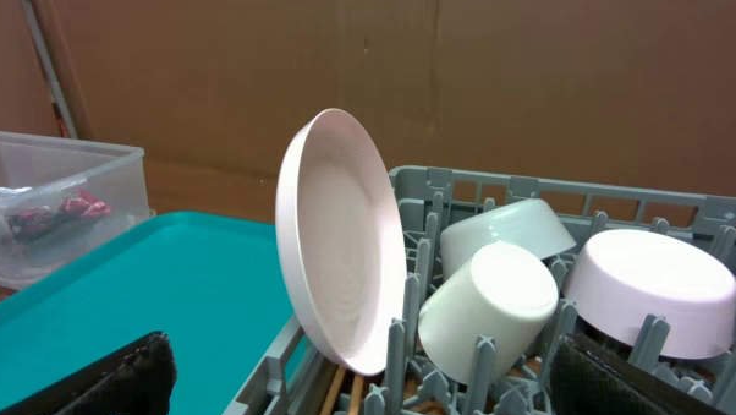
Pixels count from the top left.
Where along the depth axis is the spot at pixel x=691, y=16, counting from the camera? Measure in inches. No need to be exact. 17 in
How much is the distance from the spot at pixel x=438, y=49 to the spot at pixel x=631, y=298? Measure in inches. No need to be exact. 16 in
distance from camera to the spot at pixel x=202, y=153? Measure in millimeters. 788 mm
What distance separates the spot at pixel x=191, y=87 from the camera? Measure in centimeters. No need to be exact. 73 cm
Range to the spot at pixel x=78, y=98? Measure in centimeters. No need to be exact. 89 cm
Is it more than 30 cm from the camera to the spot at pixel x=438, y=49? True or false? true
